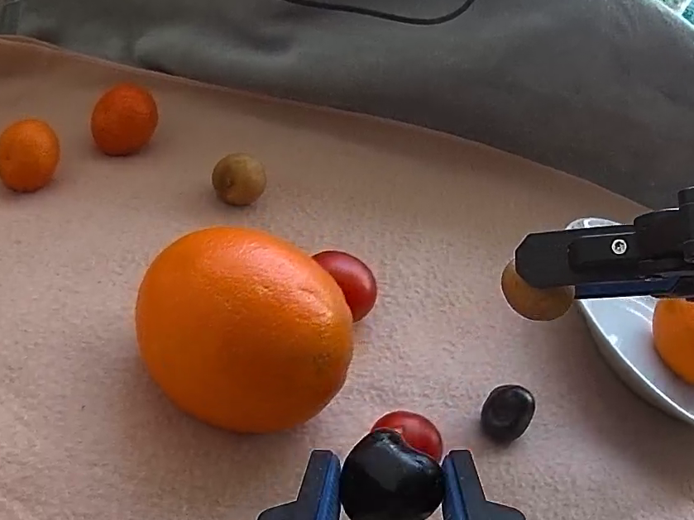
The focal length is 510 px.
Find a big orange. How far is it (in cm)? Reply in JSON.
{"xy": [242, 327], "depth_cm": 13.7}
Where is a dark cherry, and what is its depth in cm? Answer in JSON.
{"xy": [390, 488], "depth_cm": 11.1}
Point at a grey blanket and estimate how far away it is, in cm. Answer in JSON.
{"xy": [564, 70], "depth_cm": 31.6}
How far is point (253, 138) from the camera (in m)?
0.298
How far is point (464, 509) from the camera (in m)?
0.097
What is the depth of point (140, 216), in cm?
22.0
